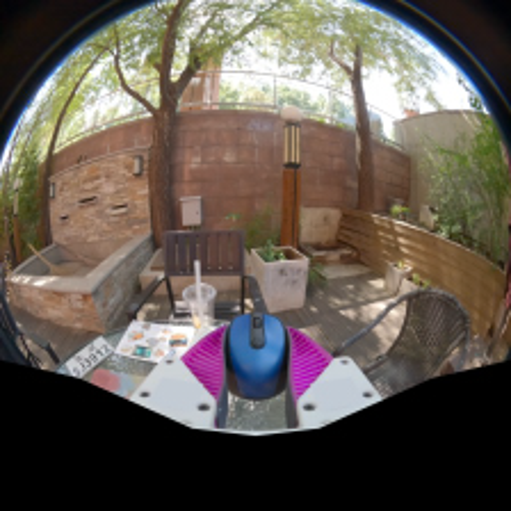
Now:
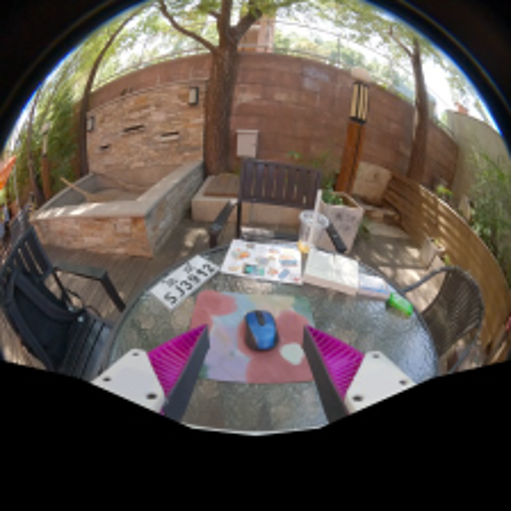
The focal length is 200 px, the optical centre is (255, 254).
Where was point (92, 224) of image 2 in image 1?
[51, 297]
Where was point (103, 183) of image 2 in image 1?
[65, 255]
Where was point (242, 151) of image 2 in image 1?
[188, 220]
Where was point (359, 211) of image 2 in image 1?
[304, 261]
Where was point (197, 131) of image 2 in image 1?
[143, 203]
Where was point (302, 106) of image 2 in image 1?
[241, 163]
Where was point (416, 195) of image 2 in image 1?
[369, 225]
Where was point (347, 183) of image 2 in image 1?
[291, 235]
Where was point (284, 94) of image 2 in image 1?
[223, 154]
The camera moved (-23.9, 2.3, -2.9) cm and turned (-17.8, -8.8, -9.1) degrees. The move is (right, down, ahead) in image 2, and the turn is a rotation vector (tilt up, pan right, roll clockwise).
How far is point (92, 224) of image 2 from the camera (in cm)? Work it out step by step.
Match in image 1: (51, 297)
Lens distortion: too large to triangulate
Depth by eye ≈ 136.8 cm
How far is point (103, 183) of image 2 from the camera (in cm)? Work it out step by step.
Match in image 1: (65, 255)
Lens distortion: too large to triangulate
Depth by eye ≈ 281.8 cm
